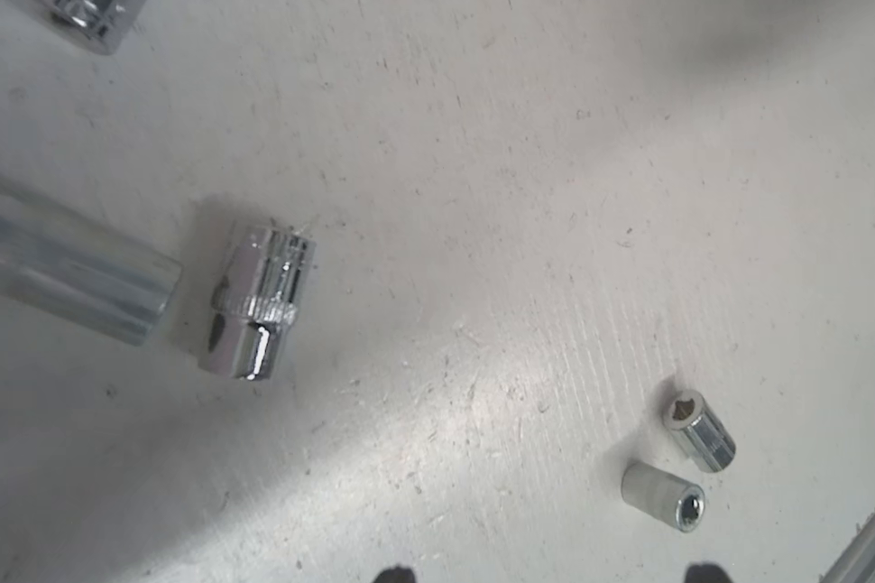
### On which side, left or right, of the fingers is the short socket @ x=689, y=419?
Easy: right.

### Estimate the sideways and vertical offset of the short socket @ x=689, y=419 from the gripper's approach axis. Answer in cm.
Move the gripper 5.9 cm to the right and 5.3 cm down.

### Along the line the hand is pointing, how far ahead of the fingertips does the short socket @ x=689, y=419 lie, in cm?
The short socket @ x=689, y=419: 8.7 cm.

